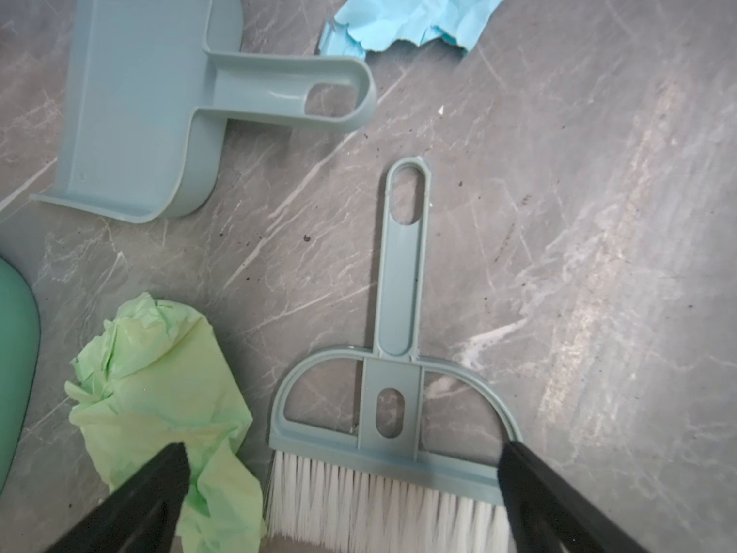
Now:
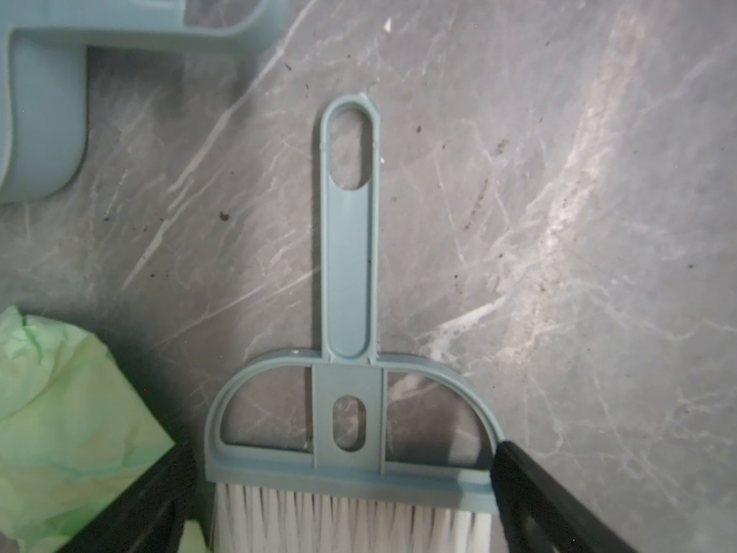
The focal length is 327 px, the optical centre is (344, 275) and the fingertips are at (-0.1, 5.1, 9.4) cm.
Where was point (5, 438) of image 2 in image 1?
[126, 391]
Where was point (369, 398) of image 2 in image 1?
[408, 393]
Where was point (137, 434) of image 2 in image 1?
[224, 398]
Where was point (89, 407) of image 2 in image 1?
[194, 371]
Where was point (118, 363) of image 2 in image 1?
[218, 341]
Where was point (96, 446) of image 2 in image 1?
[193, 404]
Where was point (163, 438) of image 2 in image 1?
[242, 405]
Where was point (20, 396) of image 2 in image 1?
[144, 358]
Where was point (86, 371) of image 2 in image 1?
[195, 343]
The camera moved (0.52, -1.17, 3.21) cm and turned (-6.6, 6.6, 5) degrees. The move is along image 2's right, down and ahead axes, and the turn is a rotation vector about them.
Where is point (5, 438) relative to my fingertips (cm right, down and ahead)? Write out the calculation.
Same point in image 1: (126, 391)
Lens distortion: small
Without the rotation = (126, 391) rotated by (6.6, -6.6, -5) degrees = (87, 379)
Shift in x = 87 − 5 = 82 px
Pixels from centre = 87 − 344 = -257 px
Depth = (focal length × move right − pixels from centre × move ahead) / shift = (327 × 0.52 − (-257) × 3.21) / 82 = (170.04 − (-824.97)) / 82 = 995.01 / 82 = 12.1 cm
Right of the camera ≈ -12.6 cm
Down from the camera ≈ 5.7 cm
From the fingertips = (right, down, depth) − fingertips = (-12.6, 5.7, 12.1) − (-0.1, 5.1, 9.4) = (-12.5, 0.6, 2.7) cm
Between the fingers? no
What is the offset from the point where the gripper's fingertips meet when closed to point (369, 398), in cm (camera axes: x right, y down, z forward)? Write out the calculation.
Same point in image 1: (408, 393)
Lens distortion: small
Without the rotation = (408, 393) rotated by (6.6, -6.6, -5) degrees = (376, 346)
Shift in y = 346 − 398 = -52 px
Pixels from centre = 346 − 275 = 71 px
Depth = (focal length × move down − pixels from centre × move ahead) / shift = (327 × (-1.17) − 71 × 3.21) / (-52) = (-382.59 − 227.91) / (-52) = -610.5 / (-52) = 11.7 cm
Right of the camera ≈ 0.9 cm
Down from the camera ≈ 4.2 cm
From the fingertips = (right, down, depth) − fingertips = (0.9, 4.2, 11.7) − (-0.1, 5.1, 9.4) = (1.0, -0.9, 2.3) cm
Between the fingers? no
